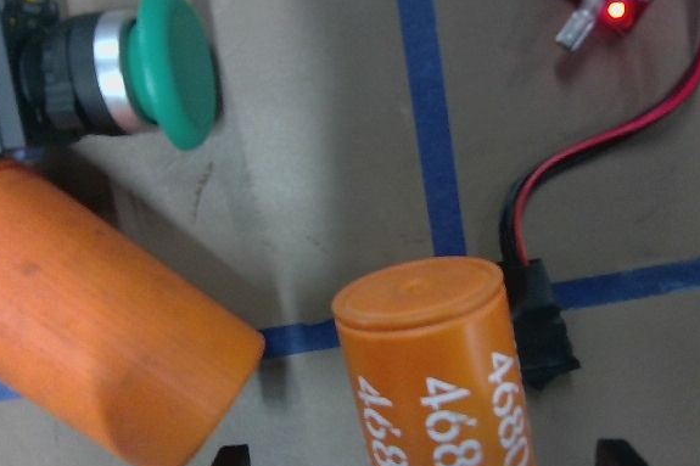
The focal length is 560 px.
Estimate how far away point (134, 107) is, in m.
0.136
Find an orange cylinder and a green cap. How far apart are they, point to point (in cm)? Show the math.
Orange cylinder: at (424, 326), depth ≈ 12.7 cm
Green cap: at (169, 73), depth ≈ 13.1 cm
Offset in the image plane ≈ 8.3 cm
Depth offset = 13.1 − 12.7 = 0.4 cm
Straight-line distance = √(offset in the image plane² + depth offset²) = √(8.3² + 0.4²) = 8.3 cm
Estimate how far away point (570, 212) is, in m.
0.175
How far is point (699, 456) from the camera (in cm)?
19.9
